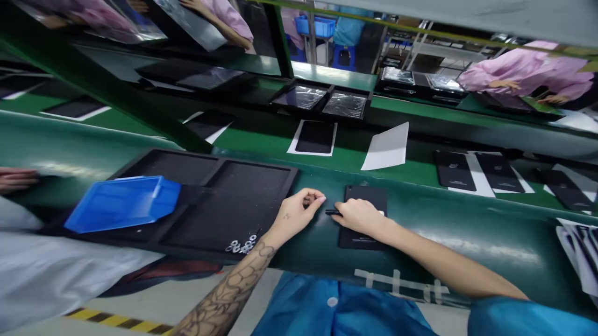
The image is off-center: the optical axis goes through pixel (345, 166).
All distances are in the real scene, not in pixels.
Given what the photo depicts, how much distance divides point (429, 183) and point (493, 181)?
27.2 cm

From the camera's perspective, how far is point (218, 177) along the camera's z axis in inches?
16.46

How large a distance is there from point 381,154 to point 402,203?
20.6cm

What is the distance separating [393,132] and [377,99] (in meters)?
0.370

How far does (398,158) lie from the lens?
1.335 ft

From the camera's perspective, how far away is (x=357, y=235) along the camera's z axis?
1.188ft

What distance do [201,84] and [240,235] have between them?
2.757 feet

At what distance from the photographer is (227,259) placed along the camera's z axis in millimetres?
327

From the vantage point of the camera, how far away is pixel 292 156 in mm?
491

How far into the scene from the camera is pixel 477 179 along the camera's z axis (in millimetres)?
526

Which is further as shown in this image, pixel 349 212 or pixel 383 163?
pixel 383 163

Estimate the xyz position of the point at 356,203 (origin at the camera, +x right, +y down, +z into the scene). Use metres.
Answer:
(0.025, 0.110, 0.329)

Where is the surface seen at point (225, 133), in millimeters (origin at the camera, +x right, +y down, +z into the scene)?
(-436, -160, 530)

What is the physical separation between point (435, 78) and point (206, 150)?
45.52 inches

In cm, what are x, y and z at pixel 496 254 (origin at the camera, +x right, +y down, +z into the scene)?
(41.7, 32.1, 40.0)

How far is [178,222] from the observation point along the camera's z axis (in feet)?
1.144

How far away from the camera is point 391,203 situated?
42.4 centimetres

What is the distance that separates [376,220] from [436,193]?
0.279 m

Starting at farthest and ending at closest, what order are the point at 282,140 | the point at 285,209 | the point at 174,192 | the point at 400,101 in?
1. the point at 400,101
2. the point at 282,140
3. the point at 174,192
4. the point at 285,209

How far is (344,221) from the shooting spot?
33.1 centimetres

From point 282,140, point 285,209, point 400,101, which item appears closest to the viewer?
point 285,209

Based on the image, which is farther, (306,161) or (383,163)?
(306,161)

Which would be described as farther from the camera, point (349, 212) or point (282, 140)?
point (282, 140)
